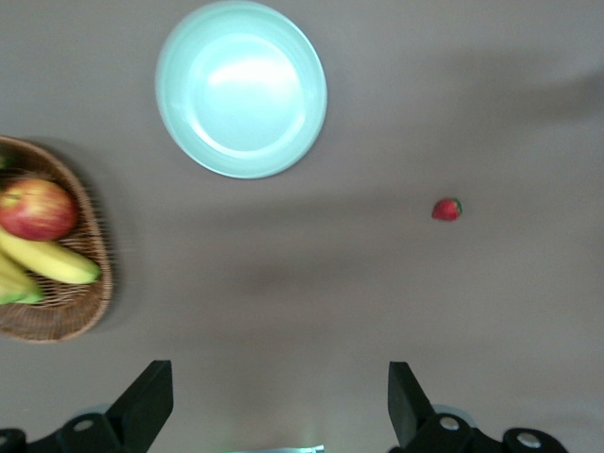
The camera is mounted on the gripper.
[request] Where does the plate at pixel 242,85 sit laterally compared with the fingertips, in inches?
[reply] 2.7 inches to the left, approximately.
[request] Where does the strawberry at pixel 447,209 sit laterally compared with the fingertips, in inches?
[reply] 7.9 inches to the right, approximately.
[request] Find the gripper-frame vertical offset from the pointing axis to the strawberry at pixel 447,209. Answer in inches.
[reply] Move 2.4 inches up.
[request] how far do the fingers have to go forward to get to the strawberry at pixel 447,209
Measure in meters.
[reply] Around 0.332 meters to go.
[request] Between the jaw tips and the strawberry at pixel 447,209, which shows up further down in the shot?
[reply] The jaw tips are further down in the shot.
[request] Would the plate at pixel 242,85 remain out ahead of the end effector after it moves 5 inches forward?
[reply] yes
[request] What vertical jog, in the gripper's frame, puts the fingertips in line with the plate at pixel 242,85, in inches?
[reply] It's 8.5 inches up.
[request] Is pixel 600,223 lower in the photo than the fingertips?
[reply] No.
